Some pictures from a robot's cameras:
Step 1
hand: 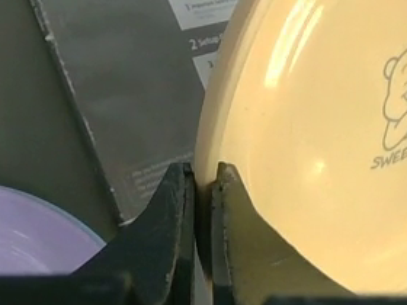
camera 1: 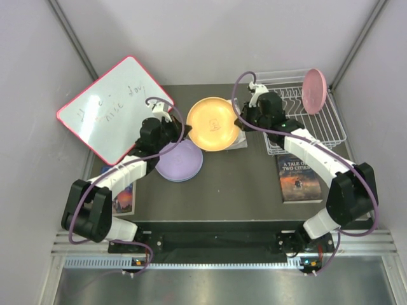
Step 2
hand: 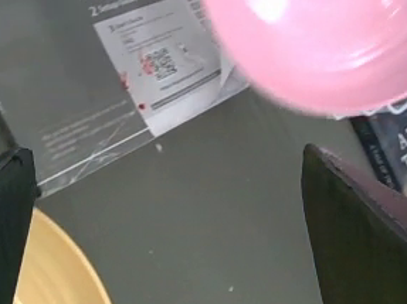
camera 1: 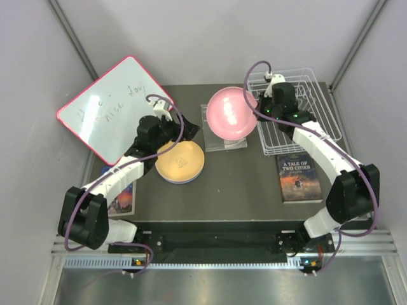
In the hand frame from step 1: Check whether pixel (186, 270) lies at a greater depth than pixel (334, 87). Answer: no
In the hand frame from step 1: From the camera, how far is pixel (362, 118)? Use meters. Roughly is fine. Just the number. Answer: 0.18
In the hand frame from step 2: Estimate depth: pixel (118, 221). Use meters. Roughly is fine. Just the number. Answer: 0.35
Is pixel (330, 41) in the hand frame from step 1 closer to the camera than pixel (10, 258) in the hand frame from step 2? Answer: no
